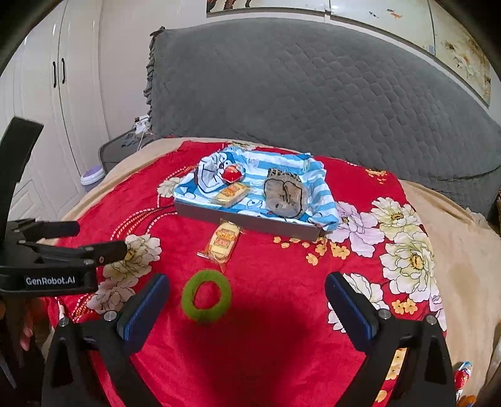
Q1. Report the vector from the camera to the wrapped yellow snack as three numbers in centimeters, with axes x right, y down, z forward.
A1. (-4.4, 3.7, 32.5)

